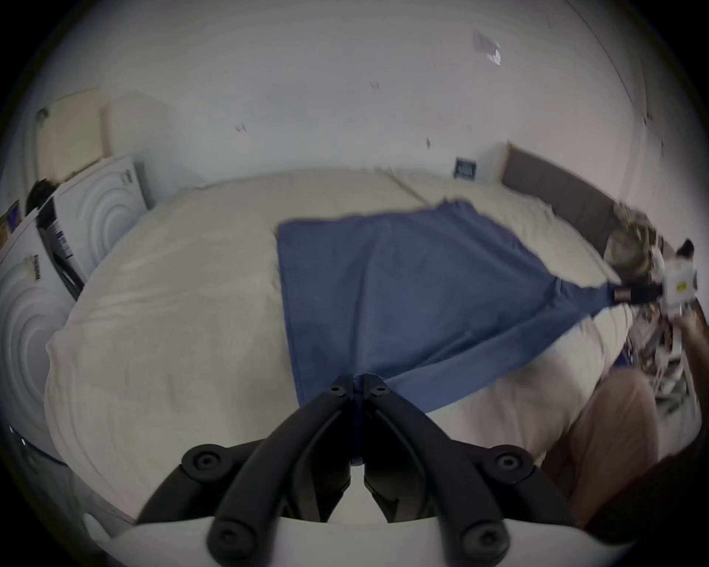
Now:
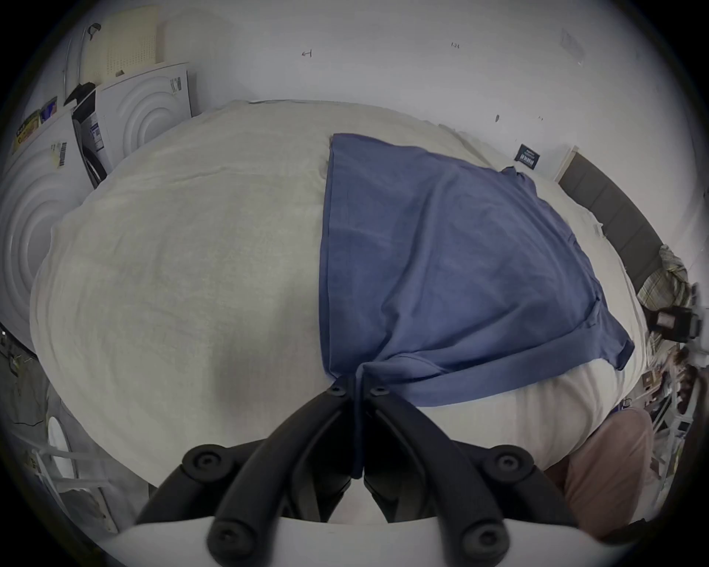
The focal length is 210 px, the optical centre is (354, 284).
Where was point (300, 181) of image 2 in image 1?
[259, 298]
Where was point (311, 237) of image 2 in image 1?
[281, 356]
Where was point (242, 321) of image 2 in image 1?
[254, 432]
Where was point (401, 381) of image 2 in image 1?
hidden
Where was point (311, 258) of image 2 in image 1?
[286, 374]
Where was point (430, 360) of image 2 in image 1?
hidden
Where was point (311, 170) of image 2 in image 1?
[266, 283]
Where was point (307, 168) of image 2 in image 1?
[262, 281]
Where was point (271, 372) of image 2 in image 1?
hidden
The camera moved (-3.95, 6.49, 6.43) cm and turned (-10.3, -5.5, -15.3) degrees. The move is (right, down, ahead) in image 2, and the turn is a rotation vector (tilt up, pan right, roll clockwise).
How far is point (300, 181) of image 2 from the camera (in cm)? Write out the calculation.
Same point in image 1: (259, 298)
Lens distortion: too large to triangulate
Depth by eye ≈ 24.2 cm
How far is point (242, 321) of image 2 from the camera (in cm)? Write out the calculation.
Same point in image 1: (254, 432)
Lens distortion: too large to triangulate
Depth by eye ≈ 13.9 cm
